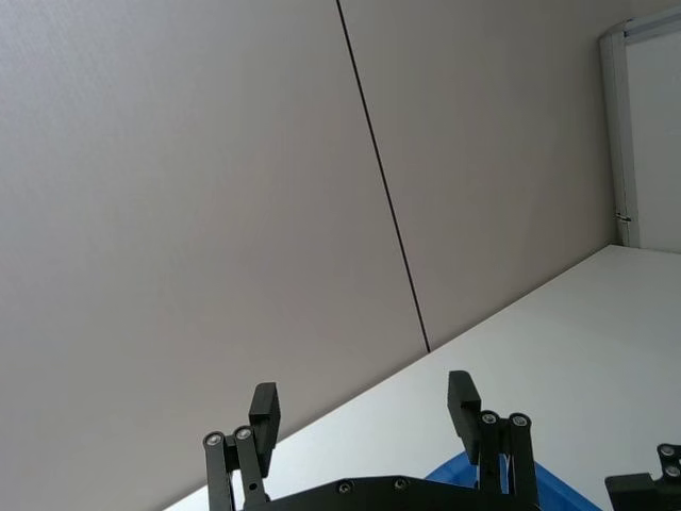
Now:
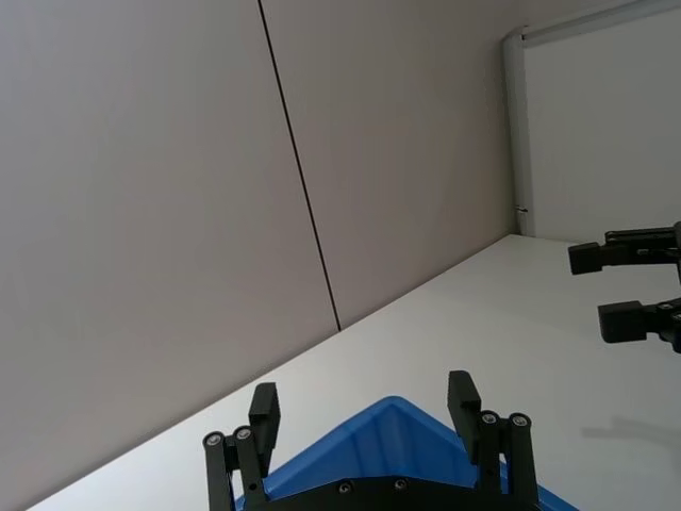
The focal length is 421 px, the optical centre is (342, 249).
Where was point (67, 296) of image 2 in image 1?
[184, 322]
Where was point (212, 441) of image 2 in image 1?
on the gripper
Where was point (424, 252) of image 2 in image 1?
[514, 268]
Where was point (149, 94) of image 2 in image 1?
[250, 134]
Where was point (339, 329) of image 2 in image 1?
[429, 350]
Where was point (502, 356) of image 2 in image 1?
[608, 387]
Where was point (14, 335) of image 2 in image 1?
[143, 357]
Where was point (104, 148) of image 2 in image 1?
[213, 188]
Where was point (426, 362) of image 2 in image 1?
[521, 389]
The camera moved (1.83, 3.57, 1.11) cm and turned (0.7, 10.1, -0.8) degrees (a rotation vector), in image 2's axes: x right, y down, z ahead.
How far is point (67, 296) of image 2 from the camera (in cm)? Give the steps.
Match in image 1: (184, 322)
Lens distortion: small
Corrected for the turn = (184, 322) rotated by (-0.7, -10.1, 0.8) degrees = (91, 331)
Parallax in y = 331 - 296 = 35 px
Pixels from centre = 331 - 249 = 82 px
Depth = (focal length · move down - pixels from centre · move ahead) / parallax = (421 · 3.57 - 82 · 1.11) / 35 = (1502.97 - 91.02) / 35 = 1411.95 / 35 = 40.3 cm
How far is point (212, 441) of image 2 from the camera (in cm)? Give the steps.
Match in image 1: it moves with the camera, so can't triangulate
Estimated depth ≈ 15.7 cm
